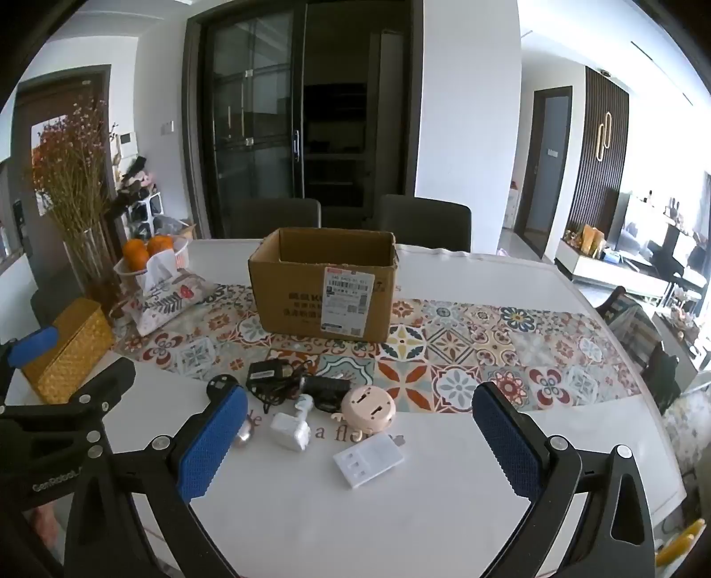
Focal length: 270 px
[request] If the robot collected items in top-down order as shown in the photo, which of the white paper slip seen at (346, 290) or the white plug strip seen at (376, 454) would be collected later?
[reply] the white plug strip
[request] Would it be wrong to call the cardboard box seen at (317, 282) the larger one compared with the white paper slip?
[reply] no
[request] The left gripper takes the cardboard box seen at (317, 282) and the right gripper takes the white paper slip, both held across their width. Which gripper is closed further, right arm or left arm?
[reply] right arm
